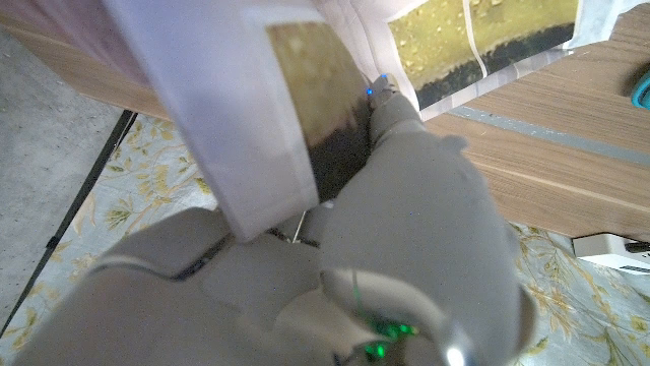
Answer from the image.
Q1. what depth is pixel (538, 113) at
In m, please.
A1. 0.306 m

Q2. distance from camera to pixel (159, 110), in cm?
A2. 55.7 cm

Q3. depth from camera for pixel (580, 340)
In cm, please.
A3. 43.3 cm

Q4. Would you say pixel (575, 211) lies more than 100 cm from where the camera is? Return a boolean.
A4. false

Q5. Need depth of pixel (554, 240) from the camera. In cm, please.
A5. 55.1 cm

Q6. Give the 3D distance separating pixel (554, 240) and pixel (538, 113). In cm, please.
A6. 41.7 cm

